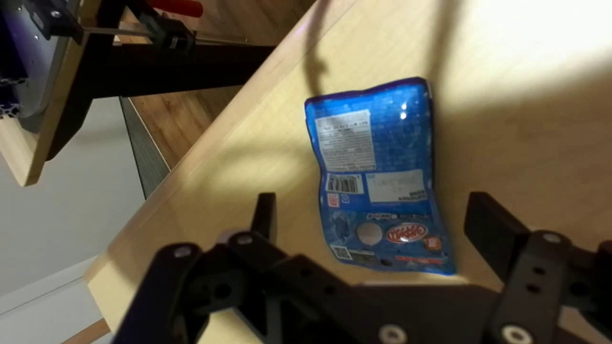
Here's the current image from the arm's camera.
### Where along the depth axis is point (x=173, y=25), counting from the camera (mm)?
I'd say 399 mm.

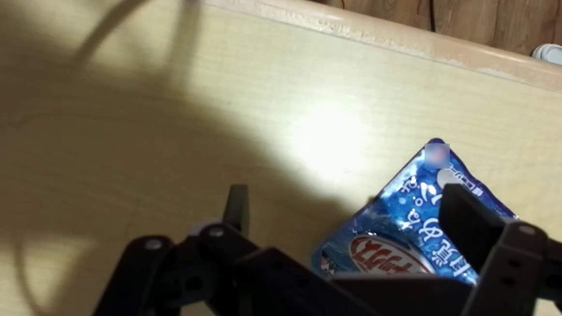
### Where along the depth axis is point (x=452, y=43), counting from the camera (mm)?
I'd say 246 mm.

